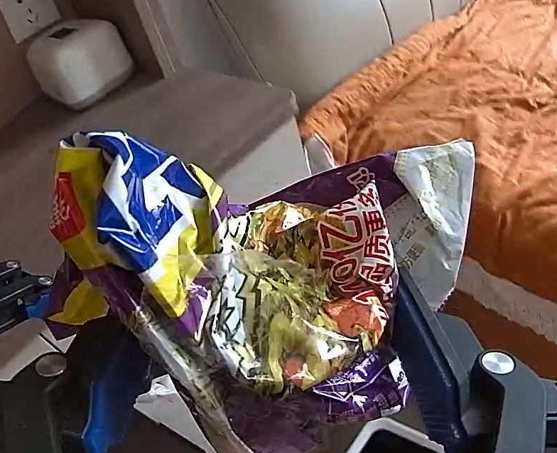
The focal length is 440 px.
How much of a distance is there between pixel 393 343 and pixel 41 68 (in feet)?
1.99

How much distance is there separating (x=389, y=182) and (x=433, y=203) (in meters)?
0.01

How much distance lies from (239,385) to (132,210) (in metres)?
0.04

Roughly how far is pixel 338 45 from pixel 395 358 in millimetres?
728

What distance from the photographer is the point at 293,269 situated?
0.10 meters

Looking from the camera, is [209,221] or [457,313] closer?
[209,221]

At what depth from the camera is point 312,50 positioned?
2.325 ft

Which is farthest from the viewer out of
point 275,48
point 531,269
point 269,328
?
point 275,48

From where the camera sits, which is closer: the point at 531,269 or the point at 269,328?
the point at 269,328

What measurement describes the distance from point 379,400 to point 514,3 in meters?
1.28

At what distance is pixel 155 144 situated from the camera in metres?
0.42

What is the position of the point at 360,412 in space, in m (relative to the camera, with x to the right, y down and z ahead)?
(0.020, 0.045, 0.098)

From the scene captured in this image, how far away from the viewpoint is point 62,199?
0.267ft

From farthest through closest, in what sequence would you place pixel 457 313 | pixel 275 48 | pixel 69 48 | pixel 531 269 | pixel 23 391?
pixel 457 313 > pixel 275 48 > pixel 531 269 > pixel 69 48 > pixel 23 391

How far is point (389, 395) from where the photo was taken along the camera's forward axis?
0.332 ft

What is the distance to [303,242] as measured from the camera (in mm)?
108

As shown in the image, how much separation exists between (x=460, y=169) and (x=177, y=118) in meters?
0.37

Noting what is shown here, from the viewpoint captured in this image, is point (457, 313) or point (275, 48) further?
point (457, 313)

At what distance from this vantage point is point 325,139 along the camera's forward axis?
0.71 metres

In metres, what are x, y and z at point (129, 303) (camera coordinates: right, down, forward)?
(-0.029, 0.016, 0.082)

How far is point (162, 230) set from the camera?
86 millimetres

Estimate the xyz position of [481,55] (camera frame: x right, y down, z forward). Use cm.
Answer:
(45.9, -37.1, 84.8)

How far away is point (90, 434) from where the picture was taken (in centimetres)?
6.7
